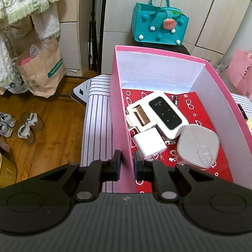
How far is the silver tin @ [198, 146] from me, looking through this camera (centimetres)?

Depth: 21.6 centimetres.

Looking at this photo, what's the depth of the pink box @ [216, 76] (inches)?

It's 9.4 inches away.

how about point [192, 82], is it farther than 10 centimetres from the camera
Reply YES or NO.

YES

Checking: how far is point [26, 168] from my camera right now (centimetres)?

About 77.7 centimetres from the camera.

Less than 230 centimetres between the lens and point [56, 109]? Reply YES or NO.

YES

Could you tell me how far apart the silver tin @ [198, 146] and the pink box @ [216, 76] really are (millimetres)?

About 149 millimetres apart.

